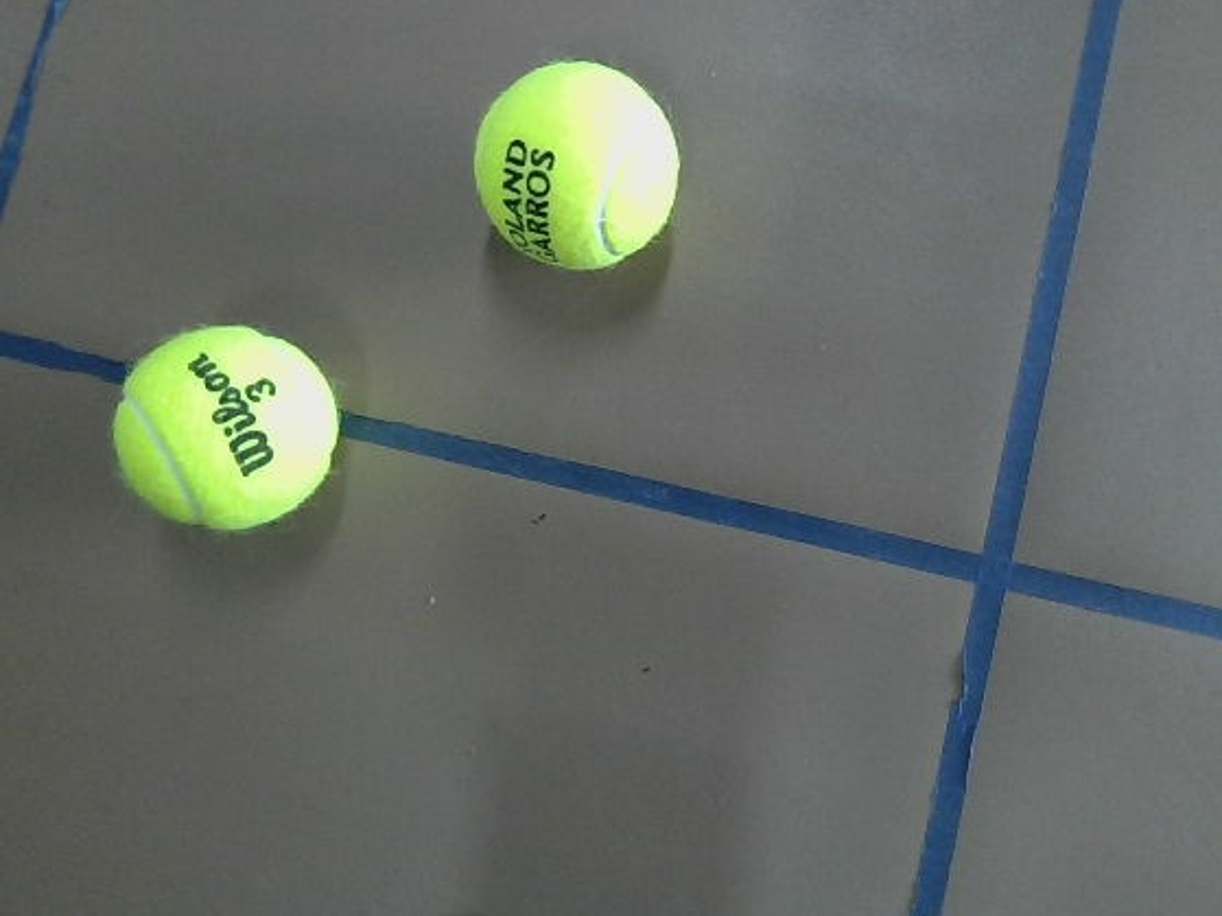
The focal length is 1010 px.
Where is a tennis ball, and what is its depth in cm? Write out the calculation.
Pixel: (576, 145)
Edge pixels: (577, 62), (577, 267)
Span in the image = 267 − 62 = 205 px
True span ≈ 6.5 cm
Depth = focal length × true span / span in the image = 1010 × 6.5 / 205 = 32.0 cm
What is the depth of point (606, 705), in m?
0.35
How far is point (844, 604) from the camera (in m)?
0.35
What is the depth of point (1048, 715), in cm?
33.9
